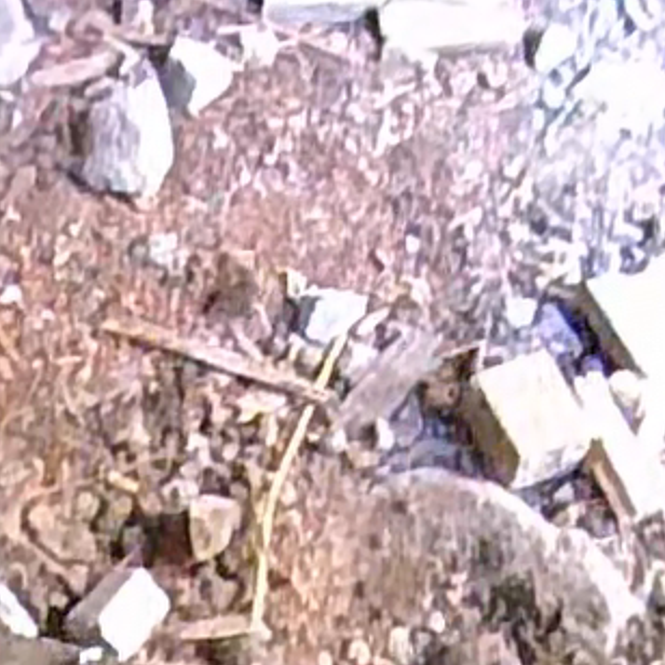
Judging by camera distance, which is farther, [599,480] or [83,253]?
[83,253]

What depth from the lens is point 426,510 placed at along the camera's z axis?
0.666 m

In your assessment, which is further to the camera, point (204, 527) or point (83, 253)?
point (83, 253)

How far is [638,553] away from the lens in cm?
65.4

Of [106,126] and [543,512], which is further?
[106,126]

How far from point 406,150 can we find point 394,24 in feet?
0.282

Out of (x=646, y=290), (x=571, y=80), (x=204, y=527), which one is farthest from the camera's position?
(x=571, y=80)

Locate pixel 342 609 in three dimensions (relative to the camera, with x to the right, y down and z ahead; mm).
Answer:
(5, 139, 652)

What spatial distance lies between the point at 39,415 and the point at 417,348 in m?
0.210

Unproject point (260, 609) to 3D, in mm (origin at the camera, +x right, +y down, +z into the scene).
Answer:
(-36, 138, 646)

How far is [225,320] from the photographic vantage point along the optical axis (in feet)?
2.416

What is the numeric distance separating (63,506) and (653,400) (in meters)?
0.315

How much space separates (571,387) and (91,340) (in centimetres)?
26.6

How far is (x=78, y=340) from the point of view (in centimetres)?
73.7

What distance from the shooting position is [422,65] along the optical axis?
2.721 feet

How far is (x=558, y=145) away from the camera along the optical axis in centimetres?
80.3

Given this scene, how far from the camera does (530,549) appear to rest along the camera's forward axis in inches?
25.57

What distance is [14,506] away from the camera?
0.671 metres

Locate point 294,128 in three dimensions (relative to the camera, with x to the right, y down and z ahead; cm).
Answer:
(-2.3, -12.5, 81.3)

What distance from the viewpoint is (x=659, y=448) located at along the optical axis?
2.261 ft

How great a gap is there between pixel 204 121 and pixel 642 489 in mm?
348

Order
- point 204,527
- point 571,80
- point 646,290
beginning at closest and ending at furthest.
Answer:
point 204,527 → point 646,290 → point 571,80

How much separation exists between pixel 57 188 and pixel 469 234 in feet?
0.812
